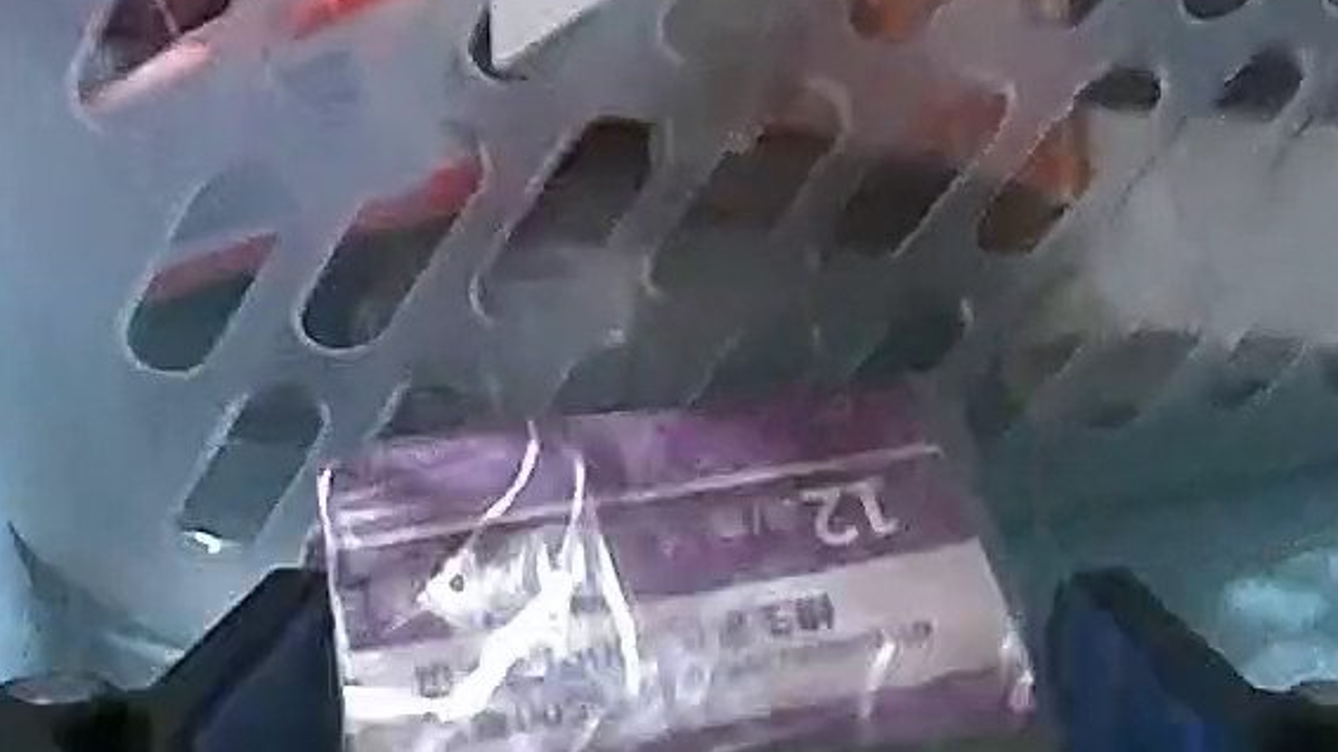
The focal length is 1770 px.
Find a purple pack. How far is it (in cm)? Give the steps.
Pixel: (674, 672)
Endpoints: (339, 703), (1022, 640)
Apparent size = √((1022 − 339)² + (703 − 640)²) = 686 px
Actual size ≈ 5.6 cm
Distance from the camera = focal length × actual size / apparent size = 1770 × 5.6 / 686 = 14.4 cm
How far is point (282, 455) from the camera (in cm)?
17.0
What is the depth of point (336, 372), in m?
0.16
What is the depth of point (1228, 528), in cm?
20.4
